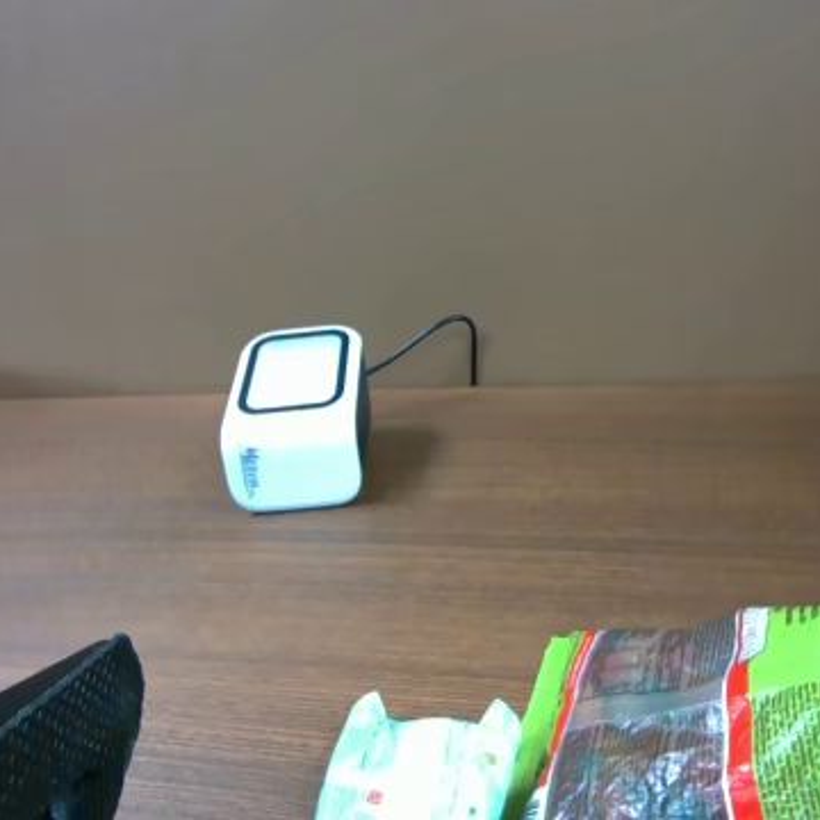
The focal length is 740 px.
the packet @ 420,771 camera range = 26.3 cm
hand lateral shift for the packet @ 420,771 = left: 2.8 cm
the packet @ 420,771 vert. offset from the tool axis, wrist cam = down: 15.6 cm
